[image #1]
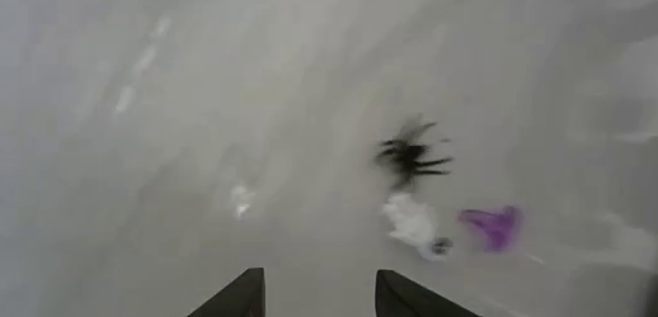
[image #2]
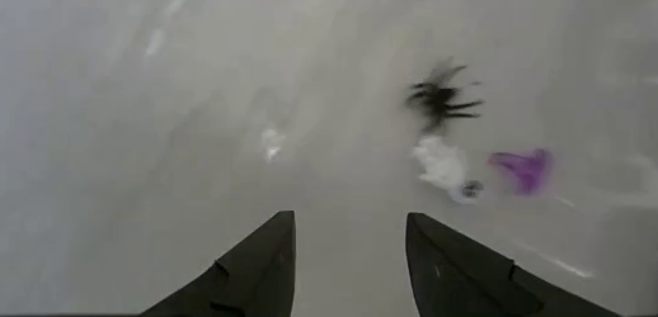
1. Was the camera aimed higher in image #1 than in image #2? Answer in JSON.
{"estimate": "yes"}
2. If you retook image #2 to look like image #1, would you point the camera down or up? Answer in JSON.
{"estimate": "up"}
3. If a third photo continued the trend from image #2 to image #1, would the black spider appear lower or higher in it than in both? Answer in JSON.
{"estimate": "lower"}
